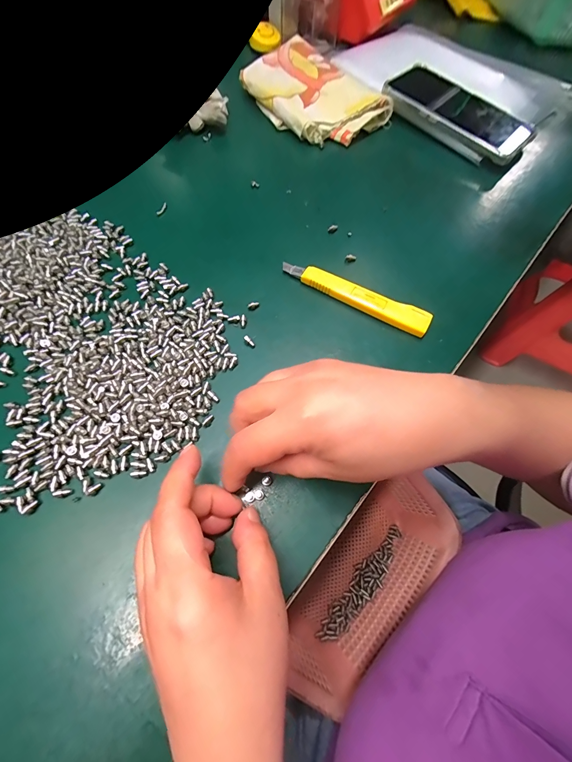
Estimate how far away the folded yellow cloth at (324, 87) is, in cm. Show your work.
Edges: (260, 56), (371, 132)
True size across the line of sight ≈ 15.8 cm
Size in the image = √((371 − 260)² + (132 − 56)²) = 135 px
Focal length ≈ 320 px
Distance = focal length × true size ÷ size in the image = 320 × 15.8 ÷ 135 = 37.5 cm
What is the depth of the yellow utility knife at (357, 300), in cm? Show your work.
Edges: (283, 263), (428, 327)
True size across the line of sight ≈ 13.6 cm
Size in the image = √((428 − 283)² + (327 − 263)²) = 158 px
Distance = focal length × true size ÷ size in the image = 320 × 13.6 ÷ 158 = 27.5 cm
